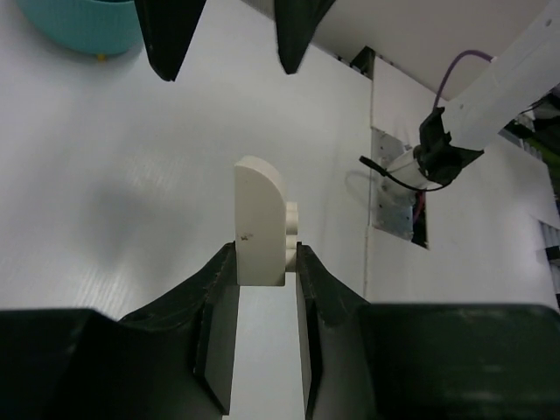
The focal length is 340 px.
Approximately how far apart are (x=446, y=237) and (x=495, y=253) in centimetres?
14.2

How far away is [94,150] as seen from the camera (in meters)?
0.384

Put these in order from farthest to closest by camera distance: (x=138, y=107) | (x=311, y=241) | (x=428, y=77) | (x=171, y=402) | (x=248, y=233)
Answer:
(x=428, y=77) → (x=311, y=241) → (x=138, y=107) → (x=248, y=233) → (x=171, y=402)

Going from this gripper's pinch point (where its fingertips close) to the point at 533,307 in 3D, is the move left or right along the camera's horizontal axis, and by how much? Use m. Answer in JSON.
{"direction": "right", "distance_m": 0.032}

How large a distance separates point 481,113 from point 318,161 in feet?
0.761

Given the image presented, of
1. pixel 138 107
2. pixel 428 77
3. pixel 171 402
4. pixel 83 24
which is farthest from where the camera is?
pixel 428 77

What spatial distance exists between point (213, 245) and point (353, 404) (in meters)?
0.376

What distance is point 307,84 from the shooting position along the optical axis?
0.597 m

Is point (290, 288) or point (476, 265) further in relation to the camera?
point (476, 265)

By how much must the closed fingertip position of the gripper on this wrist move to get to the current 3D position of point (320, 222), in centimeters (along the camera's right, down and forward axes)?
(6.1, -0.1, 35.1)

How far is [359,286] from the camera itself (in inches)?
19.37

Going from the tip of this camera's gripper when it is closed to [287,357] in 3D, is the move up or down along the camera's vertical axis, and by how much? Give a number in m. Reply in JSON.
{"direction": "down", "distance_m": 0.156}

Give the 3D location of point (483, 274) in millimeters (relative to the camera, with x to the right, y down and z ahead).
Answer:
(373, 119, 634)

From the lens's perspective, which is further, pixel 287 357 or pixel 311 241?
pixel 311 241

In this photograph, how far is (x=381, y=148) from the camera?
62.5 cm

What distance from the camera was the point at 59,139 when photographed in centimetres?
37.1

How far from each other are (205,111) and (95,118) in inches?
5.44

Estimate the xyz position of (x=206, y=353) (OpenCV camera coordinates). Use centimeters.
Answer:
(-1.7, 3.3, 7.8)

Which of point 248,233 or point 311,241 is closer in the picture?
point 248,233

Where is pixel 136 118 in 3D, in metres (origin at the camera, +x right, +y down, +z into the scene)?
(-0.182, -0.114, 0.422)

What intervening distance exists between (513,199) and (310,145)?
554 millimetres

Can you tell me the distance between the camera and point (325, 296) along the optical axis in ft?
0.288

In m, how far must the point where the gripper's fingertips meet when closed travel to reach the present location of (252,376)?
0.283

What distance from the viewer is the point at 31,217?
13.08 inches

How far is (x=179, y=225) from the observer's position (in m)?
0.400

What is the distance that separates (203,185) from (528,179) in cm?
84.8

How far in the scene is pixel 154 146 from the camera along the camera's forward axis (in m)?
0.420
